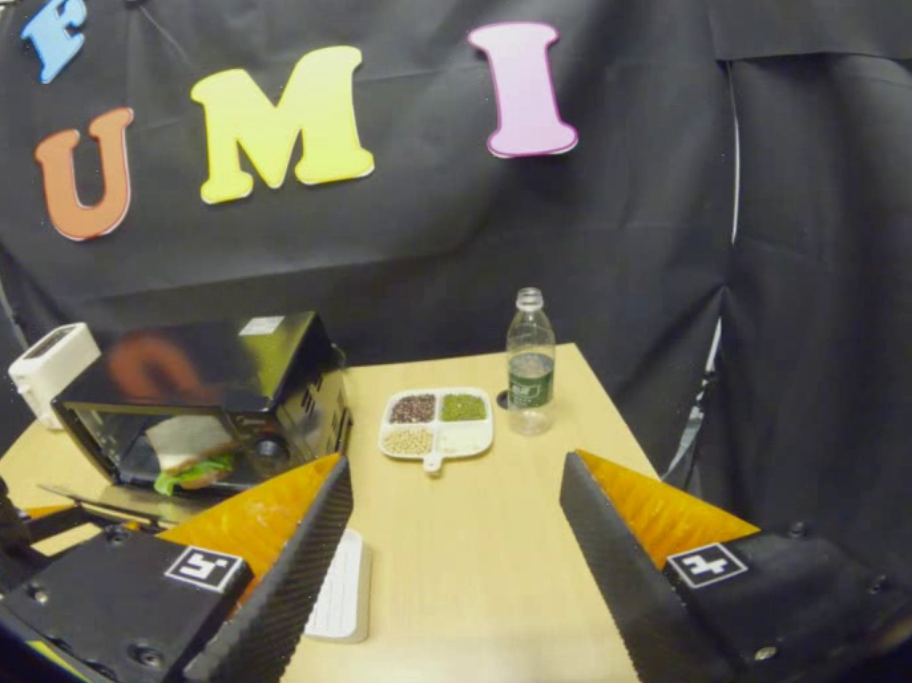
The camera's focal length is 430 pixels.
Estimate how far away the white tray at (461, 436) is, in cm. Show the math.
Physical span ≈ 15.5 cm
Opposite edges: (380, 430), (492, 430)
Span in the image = 492 − 380 = 112 px
Distance = focal length × physical span / span in the image = 430 × 15.5 / 112 = 59.5 cm
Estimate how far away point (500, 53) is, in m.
0.647
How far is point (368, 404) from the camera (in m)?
0.650
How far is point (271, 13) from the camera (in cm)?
61.8
